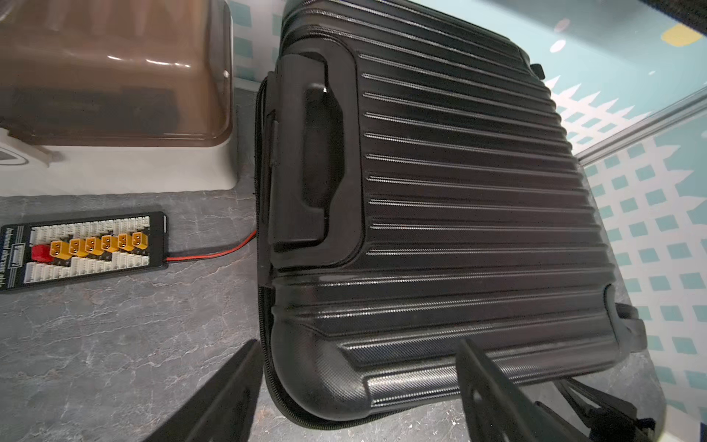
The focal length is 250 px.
[request] sideways and vertical correction to aim the gripper at the brown lid at (115, 76)?
1: left 166 mm; up 92 mm
2: right 166 mm; up 92 mm
3: right 166 mm; down 92 mm
4: left 166 mm; down 92 mm
[reply] 1: left 166 mm; up 92 mm
[request] Which of the connector board at (83, 249) and the handle at (290, 155) sits nearer to my fingertips?
1: the handle
2: the connector board
[reply] 1: the handle
[request] Looking down the gripper's axis, how far ahead of the tips is the brown lid at (115, 76)?
1: 60 mm
2: 13 mm
3: 28 mm
4: 130 mm
[reply] 4: 130 mm
